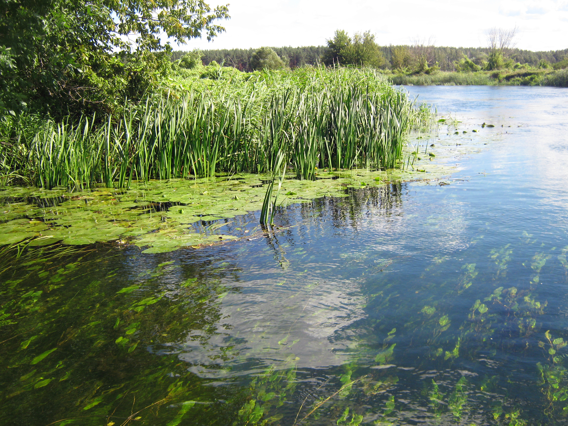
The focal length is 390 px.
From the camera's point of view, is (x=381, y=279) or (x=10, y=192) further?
(x=10, y=192)

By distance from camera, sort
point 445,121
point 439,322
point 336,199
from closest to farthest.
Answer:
point 439,322
point 336,199
point 445,121

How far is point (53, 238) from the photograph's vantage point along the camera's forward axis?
3.52m

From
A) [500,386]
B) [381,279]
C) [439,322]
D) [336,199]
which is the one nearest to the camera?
[500,386]

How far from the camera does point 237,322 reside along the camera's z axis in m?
2.28

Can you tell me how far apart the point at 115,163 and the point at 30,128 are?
4.97ft

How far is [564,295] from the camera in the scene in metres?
2.47

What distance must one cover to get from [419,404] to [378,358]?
0.31 metres

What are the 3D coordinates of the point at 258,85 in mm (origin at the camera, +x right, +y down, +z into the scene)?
(-426, -2116, 6492)

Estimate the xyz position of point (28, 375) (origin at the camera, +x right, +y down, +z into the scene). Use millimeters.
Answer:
(-1211, 770, 1845)

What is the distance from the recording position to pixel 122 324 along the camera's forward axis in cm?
226

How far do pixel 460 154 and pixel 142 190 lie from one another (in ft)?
18.9

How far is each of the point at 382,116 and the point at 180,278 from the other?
4.16m

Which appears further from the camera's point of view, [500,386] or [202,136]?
[202,136]

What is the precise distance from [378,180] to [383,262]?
2.66 m

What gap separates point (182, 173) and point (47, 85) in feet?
7.64

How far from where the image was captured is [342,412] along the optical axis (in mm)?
1631

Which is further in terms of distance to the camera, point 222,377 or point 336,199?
point 336,199

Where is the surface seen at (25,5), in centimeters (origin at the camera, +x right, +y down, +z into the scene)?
(-173, -139, 262)

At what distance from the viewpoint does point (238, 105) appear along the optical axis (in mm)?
5559

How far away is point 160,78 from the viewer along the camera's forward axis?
264 inches

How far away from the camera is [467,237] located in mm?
3443

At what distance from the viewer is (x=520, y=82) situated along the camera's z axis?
28828 millimetres
